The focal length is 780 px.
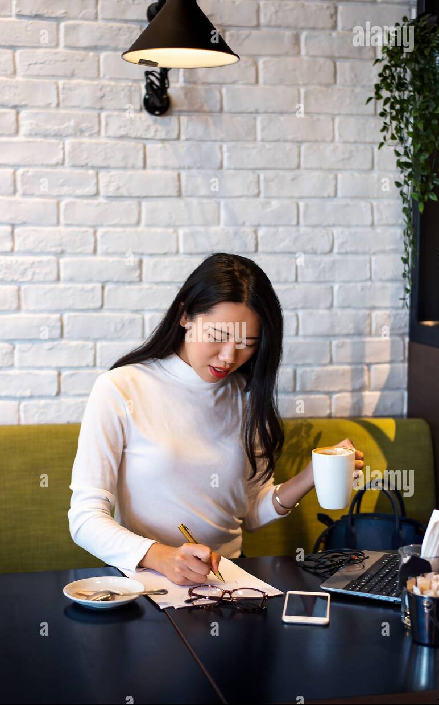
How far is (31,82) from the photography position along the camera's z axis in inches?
83.8

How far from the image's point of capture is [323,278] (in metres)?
2.35

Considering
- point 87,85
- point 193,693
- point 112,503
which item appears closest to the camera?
point 193,693

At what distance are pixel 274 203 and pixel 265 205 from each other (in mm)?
28

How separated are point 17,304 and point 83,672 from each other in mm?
1311

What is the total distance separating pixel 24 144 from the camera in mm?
2133

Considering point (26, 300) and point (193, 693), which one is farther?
point (26, 300)

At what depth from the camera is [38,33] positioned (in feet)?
6.98

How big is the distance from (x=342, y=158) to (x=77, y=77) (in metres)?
0.80

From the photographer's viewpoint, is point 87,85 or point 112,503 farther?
point 87,85

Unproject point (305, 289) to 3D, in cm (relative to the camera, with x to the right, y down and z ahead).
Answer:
(26, -19, 234)

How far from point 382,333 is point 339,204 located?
417 millimetres

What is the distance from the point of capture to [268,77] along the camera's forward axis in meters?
2.27

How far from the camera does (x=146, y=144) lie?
7.23 ft

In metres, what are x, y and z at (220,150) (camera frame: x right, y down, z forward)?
(0.00, -0.58, 2.25)

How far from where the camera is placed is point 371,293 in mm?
2391

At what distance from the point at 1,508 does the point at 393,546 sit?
101cm

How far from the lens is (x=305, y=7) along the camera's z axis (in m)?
2.28

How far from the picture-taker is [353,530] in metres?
1.89

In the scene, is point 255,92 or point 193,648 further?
point 255,92

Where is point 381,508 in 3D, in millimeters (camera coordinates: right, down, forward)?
(472, 454, 2272)

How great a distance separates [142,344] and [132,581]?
803mm

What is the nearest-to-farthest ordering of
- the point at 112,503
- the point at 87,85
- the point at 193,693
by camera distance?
the point at 193,693 → the point at 112,503 → the point at 87,85
